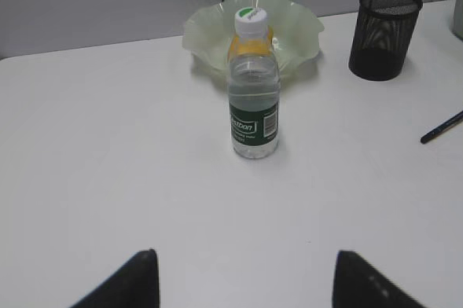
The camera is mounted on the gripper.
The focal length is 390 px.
Please find the distance between the bottle and the gripper's fingertips. [mm] Digits only. 311
